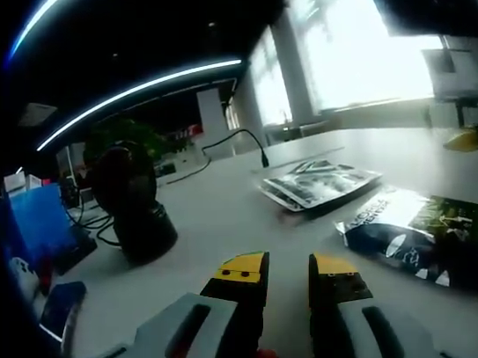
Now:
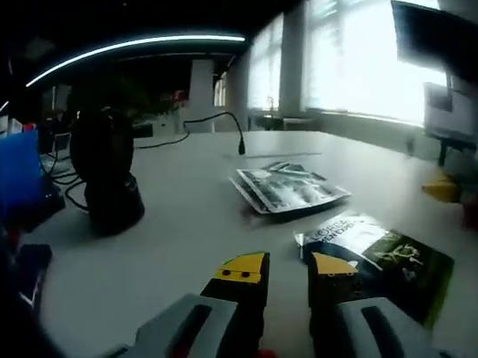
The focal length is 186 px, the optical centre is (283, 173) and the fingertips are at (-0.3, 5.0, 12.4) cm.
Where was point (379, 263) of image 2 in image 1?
[428, 231]
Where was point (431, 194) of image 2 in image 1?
[457, 150]
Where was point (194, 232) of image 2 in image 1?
[230, 244]
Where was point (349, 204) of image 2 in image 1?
[383, 183]
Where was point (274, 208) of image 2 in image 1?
[308, 203]
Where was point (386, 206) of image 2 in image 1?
[420, 176]
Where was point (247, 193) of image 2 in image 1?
[278, 196]
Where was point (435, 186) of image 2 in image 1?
[456, 139]
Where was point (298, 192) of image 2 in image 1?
[329, 184]
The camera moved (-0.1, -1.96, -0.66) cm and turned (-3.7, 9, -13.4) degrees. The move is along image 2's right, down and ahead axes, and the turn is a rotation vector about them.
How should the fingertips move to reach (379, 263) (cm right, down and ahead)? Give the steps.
Match in image 1: (428, 231)
Lens distortion: too large to triangulate
Estimated depth ≈ 14.1 cm
Right of the camera ≈ 8.9 cm
Down from the camera ≈ 8.4 cm
From the fingertips = (right, down, depth) − fingertips = (8.9, 8.4, 14.1) − (-0.3, 5.0, 12.4) = (9.2, 3.4, 1.7) cm
Between the fingers? no
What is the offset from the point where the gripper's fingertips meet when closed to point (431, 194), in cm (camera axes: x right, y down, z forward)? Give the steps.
Match in image 1: (457, 150)
Lens distortion: too large to triangulate
Estimated depth ≈ 21.1 cm
Right of the camera ≈ 22.2 cm
Down from the camera ≈ 3.2 cm
From the fingertips = (right, down, depth) − fingertips = (22.2, 3.2, 21.1) − (-0.3, 5.0, 12.4) = (22.5, -1.8, 8.7) cm
Between the fingers? no
